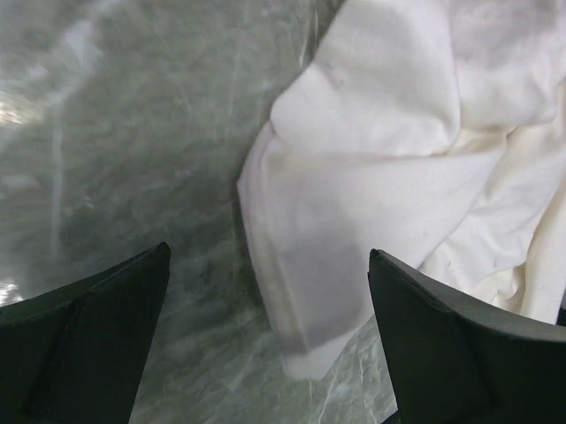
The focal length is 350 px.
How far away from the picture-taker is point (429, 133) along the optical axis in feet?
0.56

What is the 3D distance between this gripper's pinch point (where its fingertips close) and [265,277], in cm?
1.6

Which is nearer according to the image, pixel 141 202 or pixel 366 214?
pixel 141 202

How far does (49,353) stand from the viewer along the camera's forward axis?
0.07 meters

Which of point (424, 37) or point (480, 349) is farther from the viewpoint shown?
point (424, 37)

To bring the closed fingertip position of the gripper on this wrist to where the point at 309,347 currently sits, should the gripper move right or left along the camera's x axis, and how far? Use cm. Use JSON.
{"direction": "right", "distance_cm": 1.9}

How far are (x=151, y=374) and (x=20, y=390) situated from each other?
100mm

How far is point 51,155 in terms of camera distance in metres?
0.13

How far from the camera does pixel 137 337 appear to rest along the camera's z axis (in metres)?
0.12

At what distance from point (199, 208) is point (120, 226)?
0.03 meters

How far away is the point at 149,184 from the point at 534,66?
190 mm

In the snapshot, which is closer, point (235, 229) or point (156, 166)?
point (156, 166)

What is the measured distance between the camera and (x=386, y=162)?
17.1cm

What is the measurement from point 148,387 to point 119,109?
12.4 cm

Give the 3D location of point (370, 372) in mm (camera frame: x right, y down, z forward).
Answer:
(61, 109, 237)

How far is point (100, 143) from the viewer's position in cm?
13.6

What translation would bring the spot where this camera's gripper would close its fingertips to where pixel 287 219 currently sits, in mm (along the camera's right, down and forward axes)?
(9, -15, 13)

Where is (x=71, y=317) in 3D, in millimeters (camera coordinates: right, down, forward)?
(-50, 24, 81)

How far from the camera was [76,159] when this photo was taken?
0.434 feet

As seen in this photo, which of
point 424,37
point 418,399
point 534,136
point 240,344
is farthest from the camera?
point 534,136

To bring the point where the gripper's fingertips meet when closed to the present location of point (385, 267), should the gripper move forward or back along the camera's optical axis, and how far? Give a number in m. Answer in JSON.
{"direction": "back", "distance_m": 0.023}

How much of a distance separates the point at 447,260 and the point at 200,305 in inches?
6.62

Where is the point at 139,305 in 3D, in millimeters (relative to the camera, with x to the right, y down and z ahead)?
(-49, 31, 119)

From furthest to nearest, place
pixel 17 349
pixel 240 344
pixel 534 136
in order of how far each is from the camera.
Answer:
pixel 534 136, pixel 240 344, pixel 17 349

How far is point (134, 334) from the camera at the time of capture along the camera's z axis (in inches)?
4.54

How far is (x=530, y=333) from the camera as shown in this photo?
6.2cm
